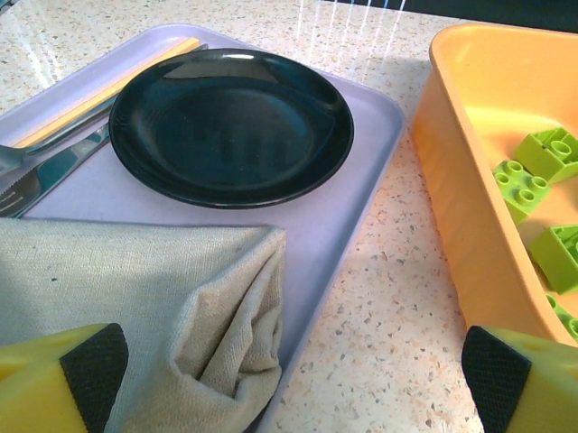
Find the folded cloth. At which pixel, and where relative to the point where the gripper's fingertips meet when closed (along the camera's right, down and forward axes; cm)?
(153, 298), offset (-5.9, 0.1, 5.7)

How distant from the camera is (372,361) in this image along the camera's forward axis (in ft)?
0.532

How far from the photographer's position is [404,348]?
167 millimetres

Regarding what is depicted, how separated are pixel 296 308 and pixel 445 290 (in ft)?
0.270

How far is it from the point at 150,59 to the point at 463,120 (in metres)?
0.236

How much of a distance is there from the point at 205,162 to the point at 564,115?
270 millimetres

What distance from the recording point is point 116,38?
0.997 ft

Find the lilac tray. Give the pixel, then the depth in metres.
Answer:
[366,144], 0.247 metres

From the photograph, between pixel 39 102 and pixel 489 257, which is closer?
pixel 489 257

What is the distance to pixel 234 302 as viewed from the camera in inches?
5.25

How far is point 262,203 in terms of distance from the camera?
0.606ft

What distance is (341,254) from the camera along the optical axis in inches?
7.47

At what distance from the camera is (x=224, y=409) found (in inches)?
4.29

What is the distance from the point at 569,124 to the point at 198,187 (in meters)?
0.280

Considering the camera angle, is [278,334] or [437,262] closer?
[278,334]

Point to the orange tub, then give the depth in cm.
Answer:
[452, 198], 18.2 cm

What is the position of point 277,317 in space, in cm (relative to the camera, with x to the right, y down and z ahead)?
(-0.5, 4.5, 15.5)

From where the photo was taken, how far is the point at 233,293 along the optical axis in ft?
0.439

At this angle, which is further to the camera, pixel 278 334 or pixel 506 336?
pixel 278 334

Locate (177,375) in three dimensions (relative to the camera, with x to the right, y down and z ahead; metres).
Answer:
(-0.032, 0.045, 0.099)
